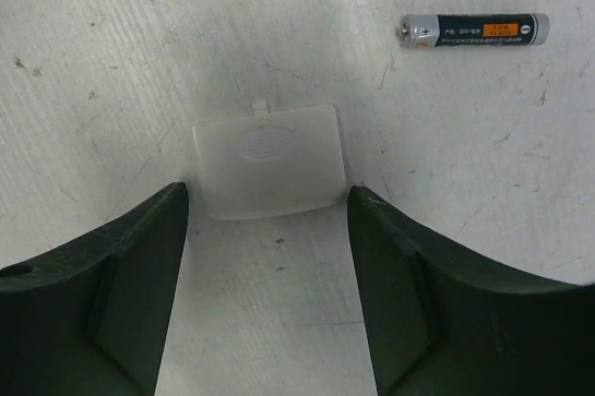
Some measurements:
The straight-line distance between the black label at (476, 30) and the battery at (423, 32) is 16 millimeters.
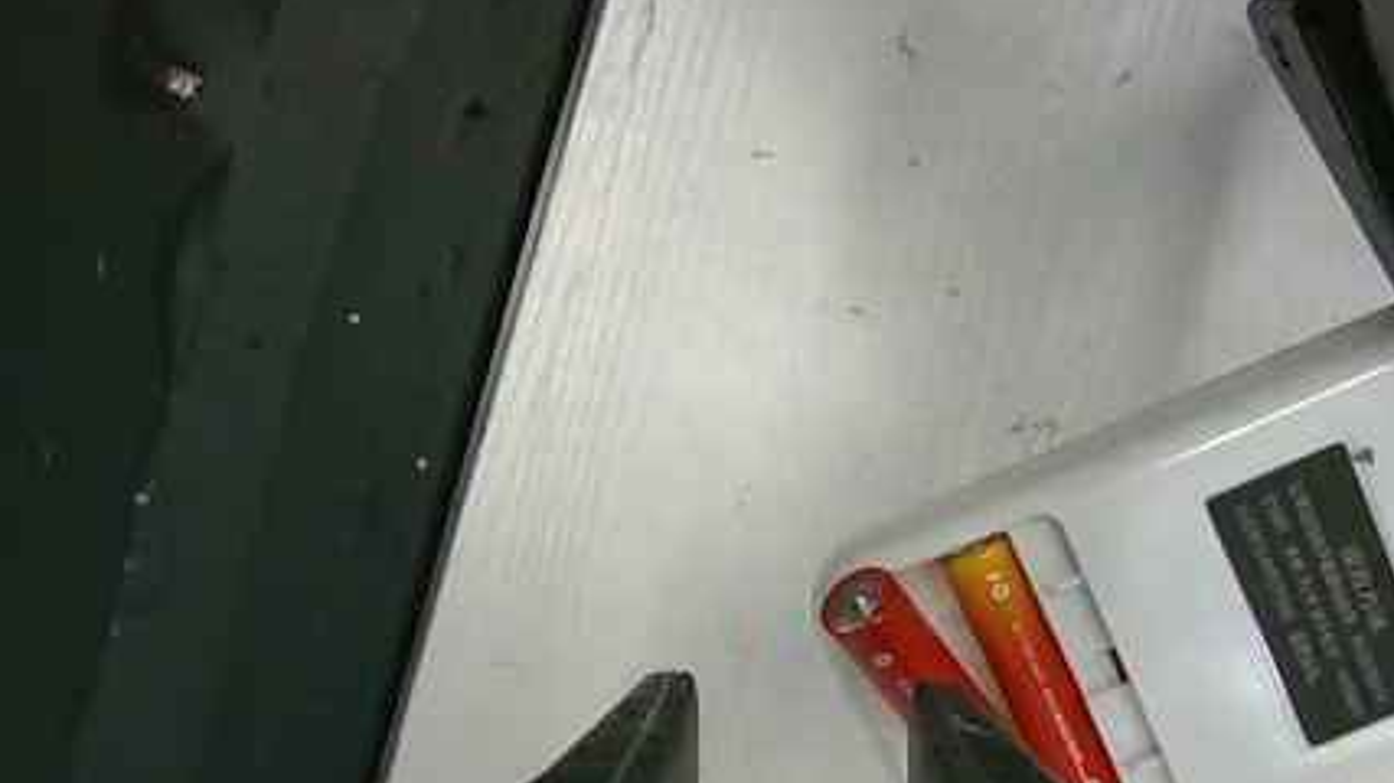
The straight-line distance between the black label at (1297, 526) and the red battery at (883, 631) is 51 millimeters.
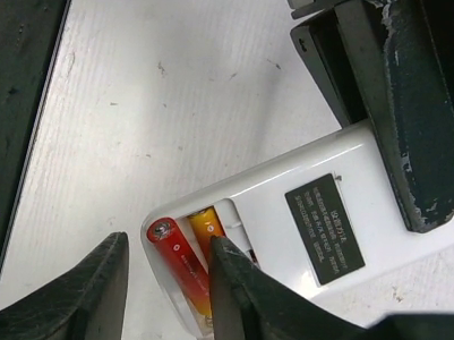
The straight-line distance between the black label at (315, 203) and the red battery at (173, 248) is 51 millimeters.
